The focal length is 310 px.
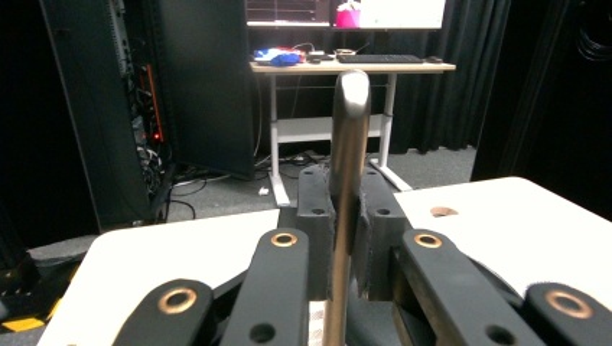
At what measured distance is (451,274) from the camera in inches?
2.37

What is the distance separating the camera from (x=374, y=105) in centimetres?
206.0

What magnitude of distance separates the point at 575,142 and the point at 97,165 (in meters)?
1.914

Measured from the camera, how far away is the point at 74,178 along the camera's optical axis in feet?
3.708

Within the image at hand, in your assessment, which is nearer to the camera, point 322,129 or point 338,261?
point 338,261

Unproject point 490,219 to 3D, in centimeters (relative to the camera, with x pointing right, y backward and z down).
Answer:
(30.5, -51.9, 7.6)

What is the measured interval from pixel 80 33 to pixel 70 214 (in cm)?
65.2

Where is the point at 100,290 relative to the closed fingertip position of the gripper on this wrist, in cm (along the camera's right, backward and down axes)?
(-25.7, -25.8, 13.2)

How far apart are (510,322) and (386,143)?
2052 mm

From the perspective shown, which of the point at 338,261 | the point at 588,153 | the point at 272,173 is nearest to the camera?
the point at 338,261

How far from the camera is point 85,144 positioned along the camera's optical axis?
120.3 centimetres

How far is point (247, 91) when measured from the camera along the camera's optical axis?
150.1 cm

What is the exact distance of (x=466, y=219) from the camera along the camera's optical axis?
518 mm

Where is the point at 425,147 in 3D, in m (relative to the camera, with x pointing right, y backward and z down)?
(0.901, -2.387, -0.201)

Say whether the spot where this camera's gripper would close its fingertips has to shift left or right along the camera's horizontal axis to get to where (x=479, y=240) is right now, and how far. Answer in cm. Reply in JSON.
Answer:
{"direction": "right", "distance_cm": 25.1}

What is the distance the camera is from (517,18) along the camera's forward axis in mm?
1199

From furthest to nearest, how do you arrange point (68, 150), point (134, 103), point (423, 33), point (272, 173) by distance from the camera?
point (423, 33) > point (272, 173) > point (134, 103) > point (68, 150)

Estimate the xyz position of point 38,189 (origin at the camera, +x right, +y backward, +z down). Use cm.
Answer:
(-94.6, -109.4, 5.5)

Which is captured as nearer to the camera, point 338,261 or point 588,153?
point 338,261

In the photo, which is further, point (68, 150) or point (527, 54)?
point (527, 54)

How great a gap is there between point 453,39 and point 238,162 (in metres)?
1.673

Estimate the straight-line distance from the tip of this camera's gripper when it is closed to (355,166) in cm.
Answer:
2.9

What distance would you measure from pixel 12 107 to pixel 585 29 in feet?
6.625

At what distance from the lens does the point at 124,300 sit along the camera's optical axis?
1.179ft

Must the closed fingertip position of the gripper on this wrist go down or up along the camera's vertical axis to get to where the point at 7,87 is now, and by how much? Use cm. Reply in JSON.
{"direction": "up", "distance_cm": 27.2}

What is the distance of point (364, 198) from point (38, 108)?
1288mm

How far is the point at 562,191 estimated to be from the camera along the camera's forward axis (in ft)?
4.283
